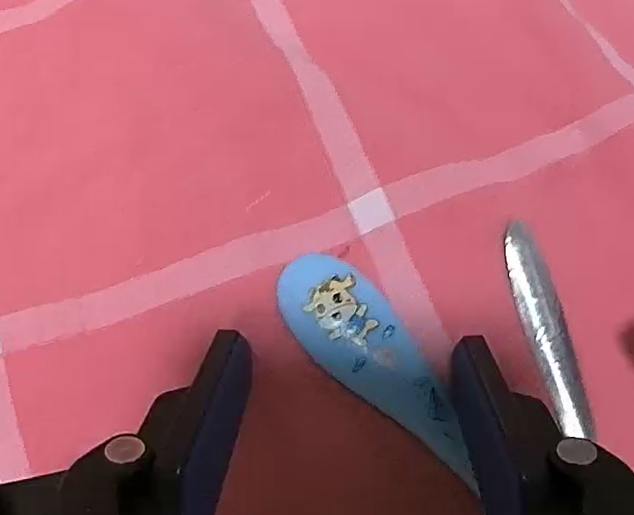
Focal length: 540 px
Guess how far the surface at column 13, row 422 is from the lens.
Roughly 4.3 inches.
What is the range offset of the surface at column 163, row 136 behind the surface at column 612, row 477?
Roughly 2.8 inches.
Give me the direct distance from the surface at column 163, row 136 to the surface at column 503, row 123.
Roughly 3.8 inches.
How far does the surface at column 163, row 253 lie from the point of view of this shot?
Roughly 5.0 inches.
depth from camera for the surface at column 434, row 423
Roughly 4.5 inches.
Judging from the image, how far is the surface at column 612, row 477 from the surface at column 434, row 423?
Roughly 2.0 inches.
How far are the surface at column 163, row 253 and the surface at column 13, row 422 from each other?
Roughly 2.2 inches.
